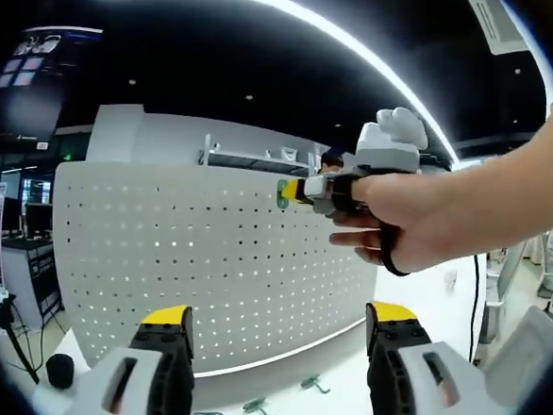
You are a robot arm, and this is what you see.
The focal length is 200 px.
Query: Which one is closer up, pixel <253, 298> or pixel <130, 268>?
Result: pixel <130, 268>
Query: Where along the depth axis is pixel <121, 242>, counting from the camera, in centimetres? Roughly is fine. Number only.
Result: 21
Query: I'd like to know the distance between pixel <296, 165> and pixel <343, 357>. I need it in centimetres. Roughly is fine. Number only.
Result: 266
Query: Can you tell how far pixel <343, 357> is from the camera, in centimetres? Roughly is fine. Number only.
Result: 31
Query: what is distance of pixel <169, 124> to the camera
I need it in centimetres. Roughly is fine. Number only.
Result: 243
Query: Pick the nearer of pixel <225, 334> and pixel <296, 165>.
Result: pixel <225, 334>
